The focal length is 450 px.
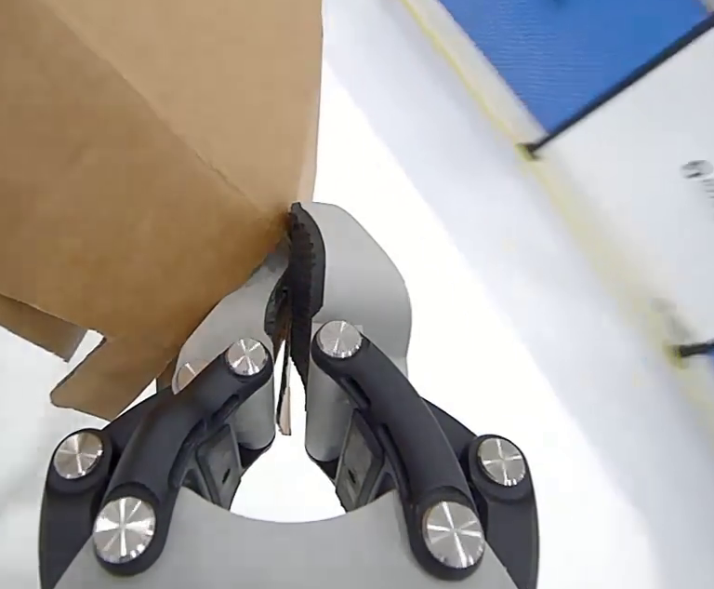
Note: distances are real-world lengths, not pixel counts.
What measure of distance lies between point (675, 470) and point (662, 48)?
1.970 meters

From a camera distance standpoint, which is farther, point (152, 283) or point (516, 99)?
point (516, 99)

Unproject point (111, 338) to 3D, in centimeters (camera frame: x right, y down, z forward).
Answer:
(-5.5, 1.0, 9.5)

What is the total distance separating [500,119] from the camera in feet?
8.686

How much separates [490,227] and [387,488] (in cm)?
203.7

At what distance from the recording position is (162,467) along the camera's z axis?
0.222ft

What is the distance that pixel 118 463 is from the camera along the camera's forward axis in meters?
0.069

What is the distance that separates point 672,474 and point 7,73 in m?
2.561

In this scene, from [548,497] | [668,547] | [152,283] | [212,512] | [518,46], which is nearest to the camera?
[212,512]

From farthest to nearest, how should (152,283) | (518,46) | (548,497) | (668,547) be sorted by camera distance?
(518,46)
(668,547)
(548,497)
(152,283)

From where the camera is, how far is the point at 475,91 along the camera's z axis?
2623mm

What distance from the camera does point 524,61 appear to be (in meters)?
2.508

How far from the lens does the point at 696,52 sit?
6.799ft

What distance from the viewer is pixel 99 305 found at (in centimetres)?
8.9

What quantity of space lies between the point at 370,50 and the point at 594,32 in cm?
123.3

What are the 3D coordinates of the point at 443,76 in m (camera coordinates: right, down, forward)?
(0.477, -1.227, 2.451)

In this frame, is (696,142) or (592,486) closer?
(592,486)

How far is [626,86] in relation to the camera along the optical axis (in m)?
2.300

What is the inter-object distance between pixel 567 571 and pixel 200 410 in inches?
17.38

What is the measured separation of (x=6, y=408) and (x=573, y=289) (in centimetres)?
235.1

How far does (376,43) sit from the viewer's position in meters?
2.136

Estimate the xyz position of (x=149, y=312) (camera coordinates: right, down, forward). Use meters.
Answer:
(-0.048, 0.005, 0.098)

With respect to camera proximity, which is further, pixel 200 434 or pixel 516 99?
pixel 516 99
